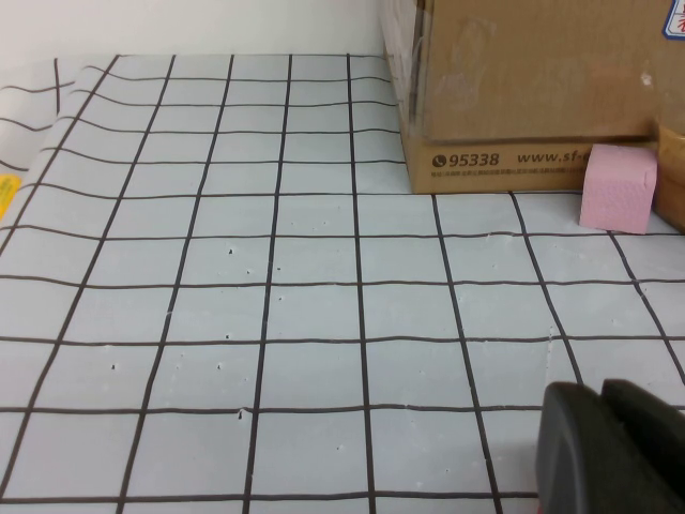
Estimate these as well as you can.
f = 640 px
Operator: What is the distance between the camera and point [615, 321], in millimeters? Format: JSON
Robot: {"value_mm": 324}
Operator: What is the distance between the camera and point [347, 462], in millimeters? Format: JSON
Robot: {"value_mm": 266}
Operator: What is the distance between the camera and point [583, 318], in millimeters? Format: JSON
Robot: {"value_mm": 326}
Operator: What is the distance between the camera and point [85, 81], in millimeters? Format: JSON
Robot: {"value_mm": 510}
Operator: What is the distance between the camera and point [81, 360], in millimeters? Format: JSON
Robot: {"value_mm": 308}
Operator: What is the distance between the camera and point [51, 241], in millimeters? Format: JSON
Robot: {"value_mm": 372}
